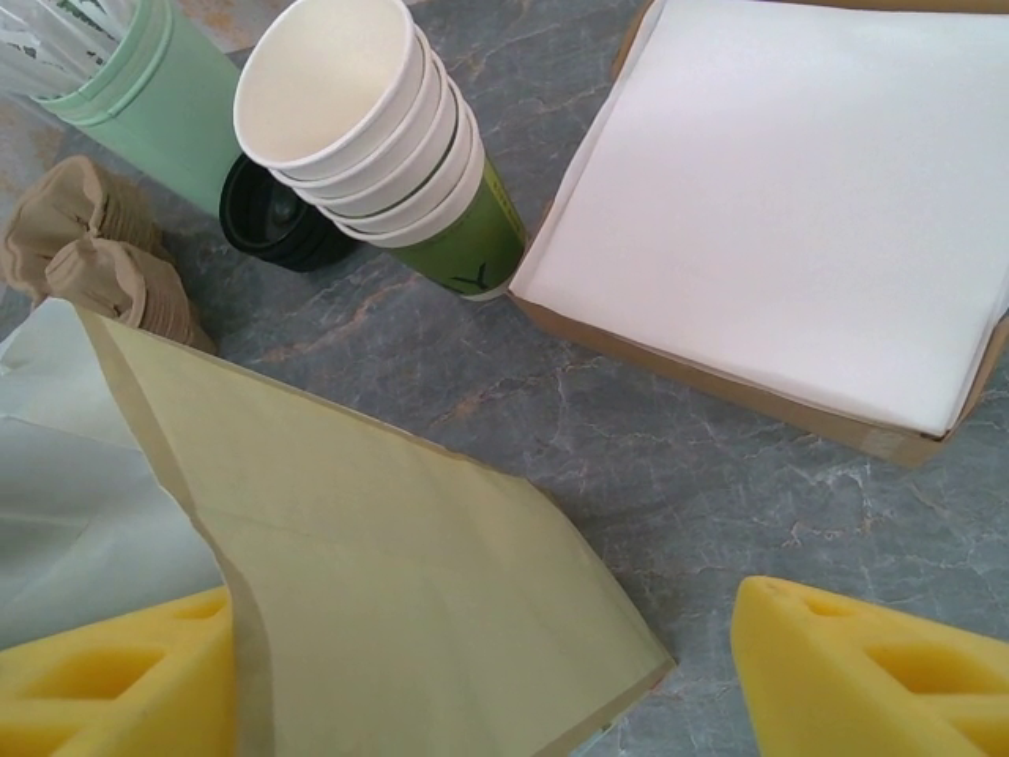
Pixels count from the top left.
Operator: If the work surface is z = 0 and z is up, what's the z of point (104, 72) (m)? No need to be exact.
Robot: Roughly 0.15 metres.
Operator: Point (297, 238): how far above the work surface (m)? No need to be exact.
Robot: Roughly 0.05 metres.
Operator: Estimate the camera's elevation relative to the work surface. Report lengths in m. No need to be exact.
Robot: Roughly 0.33 metres.
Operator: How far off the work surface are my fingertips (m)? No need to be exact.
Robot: Roughly 0.24 metres.
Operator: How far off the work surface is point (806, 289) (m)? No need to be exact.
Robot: Roughly 0.05 metres.
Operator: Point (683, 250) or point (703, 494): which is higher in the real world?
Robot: Point (683, 250).
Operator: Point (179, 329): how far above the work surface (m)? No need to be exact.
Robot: Roughly 0.05 metres.
